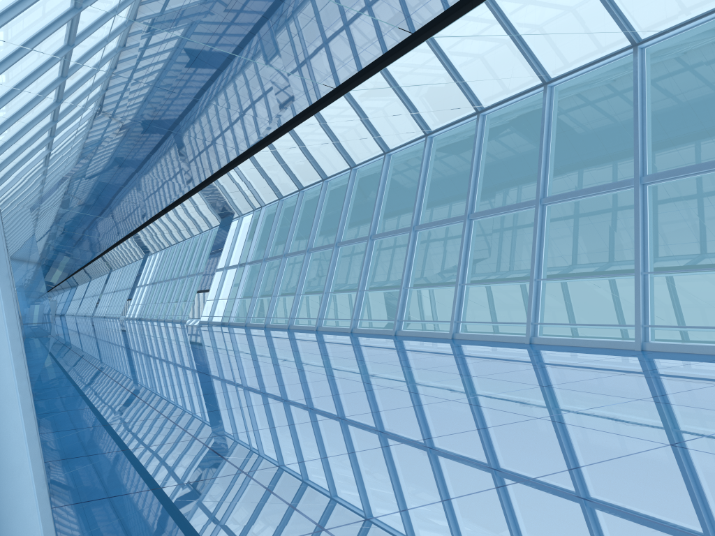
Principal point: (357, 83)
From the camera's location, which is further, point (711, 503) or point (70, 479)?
point (70, 479)

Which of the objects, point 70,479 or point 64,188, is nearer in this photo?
point 70,479

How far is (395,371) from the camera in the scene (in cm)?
664

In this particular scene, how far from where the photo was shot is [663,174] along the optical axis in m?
8.31

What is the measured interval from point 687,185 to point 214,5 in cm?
5918

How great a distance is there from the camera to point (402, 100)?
9.85 m

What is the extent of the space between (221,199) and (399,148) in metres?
6.25

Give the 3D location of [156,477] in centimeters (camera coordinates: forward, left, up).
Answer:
(300, 102, -199)

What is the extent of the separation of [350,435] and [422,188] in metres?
10.4

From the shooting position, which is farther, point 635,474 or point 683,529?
point 635,474

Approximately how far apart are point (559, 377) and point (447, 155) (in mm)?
42337

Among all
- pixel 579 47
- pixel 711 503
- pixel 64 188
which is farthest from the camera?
pixel 64 188

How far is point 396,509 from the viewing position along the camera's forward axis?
2.39m

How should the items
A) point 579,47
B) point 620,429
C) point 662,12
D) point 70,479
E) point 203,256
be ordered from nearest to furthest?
point 70,479 → point 620,429 → point 662,12 → point 579,47 → point 203,256

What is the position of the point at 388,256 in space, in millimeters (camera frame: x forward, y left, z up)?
(39455, -2074, -11526)

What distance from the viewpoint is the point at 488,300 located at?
43.6 m

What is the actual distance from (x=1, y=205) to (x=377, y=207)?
45.5 ft

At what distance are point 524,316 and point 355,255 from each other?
16210mm

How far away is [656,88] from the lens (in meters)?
57.7

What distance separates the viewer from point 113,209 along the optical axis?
62.7ft

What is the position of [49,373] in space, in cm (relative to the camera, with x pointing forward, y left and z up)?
(824, 429, -403)

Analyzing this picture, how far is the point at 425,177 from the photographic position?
14129mm

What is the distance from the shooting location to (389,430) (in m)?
3.78
